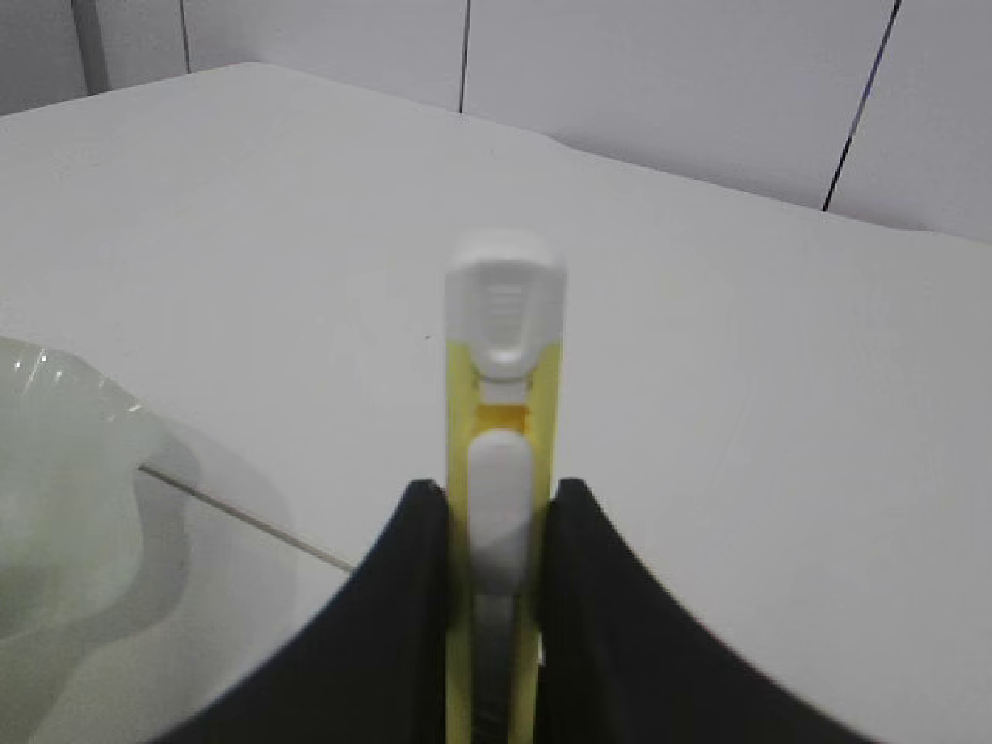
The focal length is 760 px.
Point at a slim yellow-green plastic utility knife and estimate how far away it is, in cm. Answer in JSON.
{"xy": [504, 285], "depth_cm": 8.9}
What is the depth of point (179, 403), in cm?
38.8
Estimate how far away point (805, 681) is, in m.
0.28
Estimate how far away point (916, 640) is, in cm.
29.9
